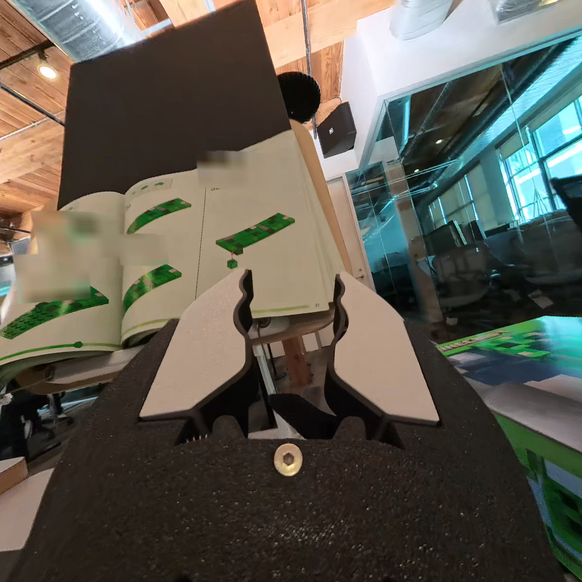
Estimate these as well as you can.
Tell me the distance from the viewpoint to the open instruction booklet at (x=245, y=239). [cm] 20.7cm
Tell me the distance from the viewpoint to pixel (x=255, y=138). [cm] 25.8cm
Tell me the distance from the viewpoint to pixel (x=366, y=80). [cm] 237.7cm
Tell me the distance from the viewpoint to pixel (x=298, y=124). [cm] 25.6cm
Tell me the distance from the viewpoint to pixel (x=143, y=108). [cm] 30.3cm
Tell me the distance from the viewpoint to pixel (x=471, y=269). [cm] 269.5cm
